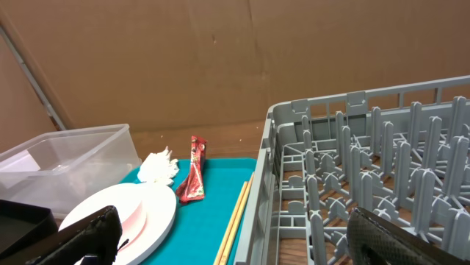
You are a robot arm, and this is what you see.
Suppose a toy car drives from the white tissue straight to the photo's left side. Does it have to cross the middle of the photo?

no

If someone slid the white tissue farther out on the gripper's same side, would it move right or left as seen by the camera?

left

